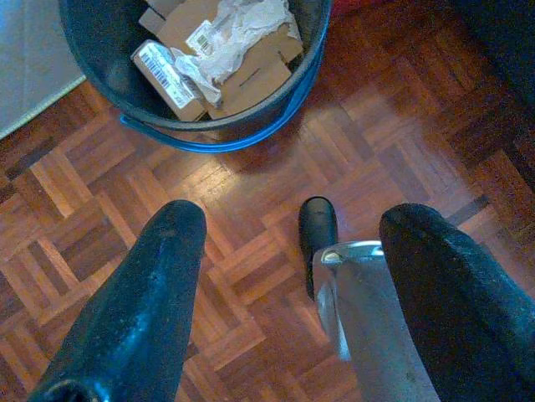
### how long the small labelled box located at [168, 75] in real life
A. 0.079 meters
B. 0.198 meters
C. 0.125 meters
C. 0.125 meters

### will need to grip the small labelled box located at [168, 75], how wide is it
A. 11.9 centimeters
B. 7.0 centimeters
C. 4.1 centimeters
C. 4.1 centimeters

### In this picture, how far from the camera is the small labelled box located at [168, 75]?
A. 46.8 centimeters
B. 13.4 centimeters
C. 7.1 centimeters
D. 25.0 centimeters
A. 46.8 centimeters

